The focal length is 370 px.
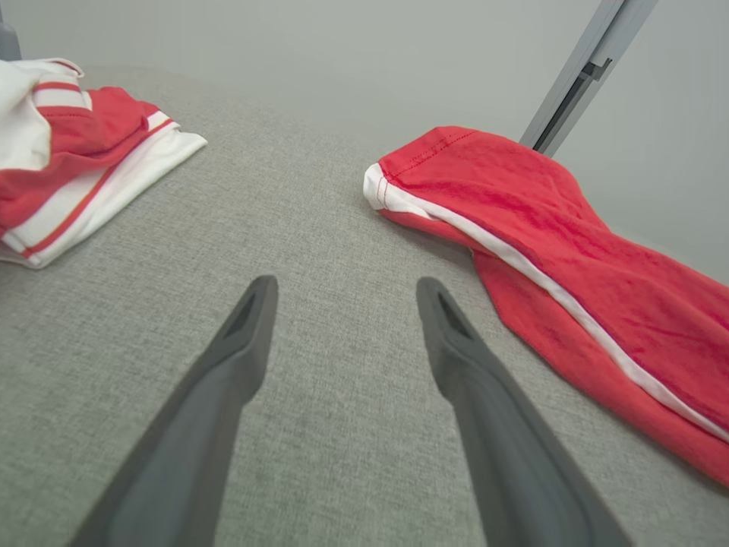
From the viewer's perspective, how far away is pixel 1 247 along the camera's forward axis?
154 millimetres

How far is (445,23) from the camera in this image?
1.882 ft

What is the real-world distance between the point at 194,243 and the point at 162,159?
0.249 ft

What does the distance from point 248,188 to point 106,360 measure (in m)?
0.138

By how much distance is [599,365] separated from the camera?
19.1 cm

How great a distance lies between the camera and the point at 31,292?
15.1cm

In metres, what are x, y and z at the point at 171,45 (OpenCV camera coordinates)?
(-0.347, -0.409, 0.646)

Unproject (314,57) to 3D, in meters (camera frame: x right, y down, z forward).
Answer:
(-0.087, -0.372, 0.630)

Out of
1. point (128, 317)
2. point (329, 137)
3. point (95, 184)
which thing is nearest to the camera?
point (128, 317)

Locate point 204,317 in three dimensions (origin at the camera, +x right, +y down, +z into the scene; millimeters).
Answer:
(-71, 20, 165)

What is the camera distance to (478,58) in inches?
23.61

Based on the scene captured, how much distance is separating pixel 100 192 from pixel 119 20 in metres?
0.663

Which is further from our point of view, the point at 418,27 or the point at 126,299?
the point at 418,27

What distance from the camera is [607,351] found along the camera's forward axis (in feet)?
0.634

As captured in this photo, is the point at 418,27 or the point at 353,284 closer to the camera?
the point at 353,284

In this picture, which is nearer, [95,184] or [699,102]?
[95,184]

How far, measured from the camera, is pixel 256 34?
617 mm

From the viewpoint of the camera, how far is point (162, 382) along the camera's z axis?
14.2 cm

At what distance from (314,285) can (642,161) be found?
75.0cm

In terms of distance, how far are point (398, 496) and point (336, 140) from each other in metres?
0.294

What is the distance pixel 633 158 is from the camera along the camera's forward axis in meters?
0.674

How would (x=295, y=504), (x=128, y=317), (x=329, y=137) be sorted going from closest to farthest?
1. (x=295, y=504)
2. (x=128, y=317)
3. (x=329, y=137)

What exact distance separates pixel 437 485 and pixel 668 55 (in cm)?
75.3
